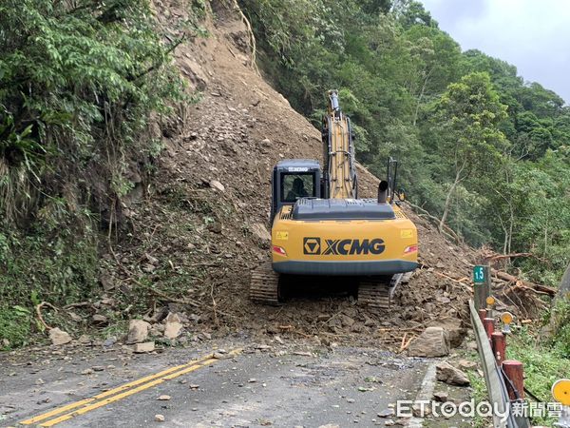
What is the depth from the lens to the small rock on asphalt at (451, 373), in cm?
610.5
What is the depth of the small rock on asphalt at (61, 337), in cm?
840.6
